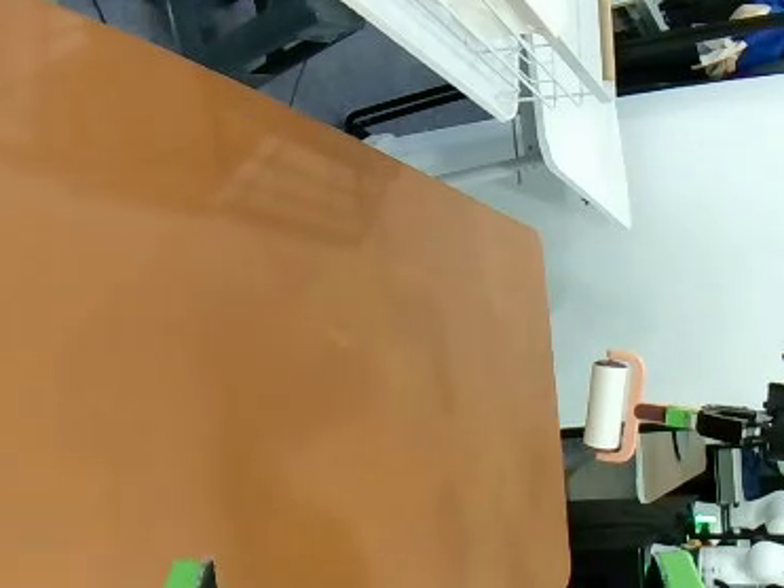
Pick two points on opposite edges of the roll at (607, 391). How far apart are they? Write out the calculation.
Physical size ≈ 11.0 cm
Opposite edges: (600, 449), (612, 359)
Size in pixels = √((612 − 600)² + (449 − 359)²) = 91 px
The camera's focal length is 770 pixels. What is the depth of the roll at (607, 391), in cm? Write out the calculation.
Depth = focal length × physical size / size in pixels = 770 × 11.0 / 91 = 93.1 cm
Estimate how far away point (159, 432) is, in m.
0.52
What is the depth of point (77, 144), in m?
0.47
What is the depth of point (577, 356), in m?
2.16
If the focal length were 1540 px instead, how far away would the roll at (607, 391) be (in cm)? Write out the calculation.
Depth = focal length × physical size / size in pixels = 1540 × 11.0 / 91 = 186.2 cm
